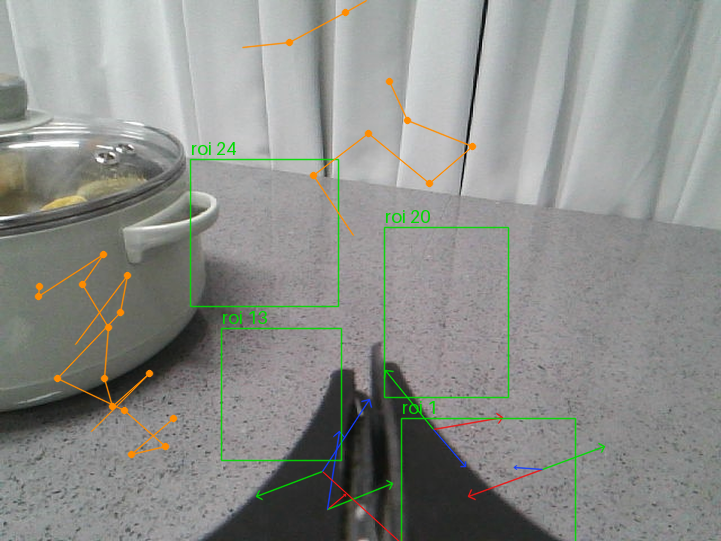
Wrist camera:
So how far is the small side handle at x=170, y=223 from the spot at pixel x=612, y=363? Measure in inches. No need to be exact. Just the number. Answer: 14
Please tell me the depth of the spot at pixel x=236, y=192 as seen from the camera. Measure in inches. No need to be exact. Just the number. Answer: 29
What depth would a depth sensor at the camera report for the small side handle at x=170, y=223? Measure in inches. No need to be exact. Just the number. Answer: 15
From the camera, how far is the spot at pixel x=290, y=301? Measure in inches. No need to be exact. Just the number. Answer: 20
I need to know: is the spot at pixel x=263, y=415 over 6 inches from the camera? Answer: yes
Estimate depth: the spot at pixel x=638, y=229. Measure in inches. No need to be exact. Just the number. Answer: 27
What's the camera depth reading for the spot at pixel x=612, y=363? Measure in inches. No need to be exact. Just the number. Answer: 17
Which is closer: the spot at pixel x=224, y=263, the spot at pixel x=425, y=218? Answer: spot at pixel x=224, y=263
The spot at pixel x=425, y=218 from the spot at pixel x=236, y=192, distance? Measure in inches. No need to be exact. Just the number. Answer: 10
